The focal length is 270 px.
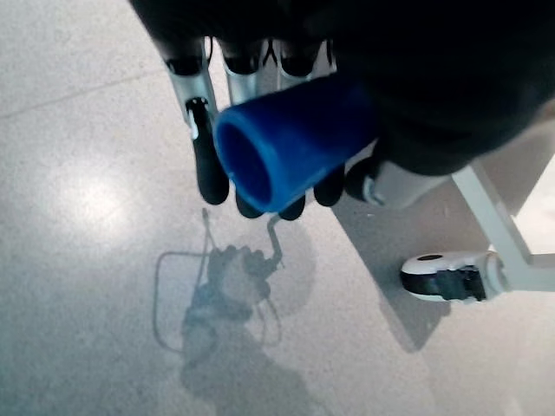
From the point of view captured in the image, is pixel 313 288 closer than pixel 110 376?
No

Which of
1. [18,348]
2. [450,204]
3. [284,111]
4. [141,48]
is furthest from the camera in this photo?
[450,204]

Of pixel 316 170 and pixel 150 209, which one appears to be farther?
pixel 150 209

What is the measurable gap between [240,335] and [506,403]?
533 mm

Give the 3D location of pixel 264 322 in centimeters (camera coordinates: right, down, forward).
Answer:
(-2.6, 14.2, 38.7)

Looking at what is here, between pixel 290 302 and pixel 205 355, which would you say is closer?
pixel 205 355

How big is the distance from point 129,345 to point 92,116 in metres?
0.302

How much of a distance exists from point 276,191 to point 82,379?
0.367 m

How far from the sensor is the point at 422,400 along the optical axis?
1.468 feet

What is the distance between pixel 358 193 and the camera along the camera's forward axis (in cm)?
13.6

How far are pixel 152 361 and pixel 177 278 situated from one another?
0.333 feet

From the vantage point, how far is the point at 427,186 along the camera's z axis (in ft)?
0.380

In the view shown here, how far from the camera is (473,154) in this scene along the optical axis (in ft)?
0.296

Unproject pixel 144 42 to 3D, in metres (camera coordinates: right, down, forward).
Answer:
(-0.211, -0.278, 0.417)

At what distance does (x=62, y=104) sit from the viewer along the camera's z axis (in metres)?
0.356

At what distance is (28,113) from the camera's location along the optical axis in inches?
13.38

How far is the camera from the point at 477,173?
34.6 cm

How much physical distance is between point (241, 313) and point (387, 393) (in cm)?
27.0

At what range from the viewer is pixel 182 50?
9.1 cm

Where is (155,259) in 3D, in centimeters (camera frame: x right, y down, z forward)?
(-16.6, 4.7, 35.5)

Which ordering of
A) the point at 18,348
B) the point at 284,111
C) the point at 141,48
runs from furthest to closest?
the point at 141,48 → the point at 18,348 → the point at 284,111

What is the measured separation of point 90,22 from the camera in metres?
0.394

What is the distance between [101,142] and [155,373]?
305mm
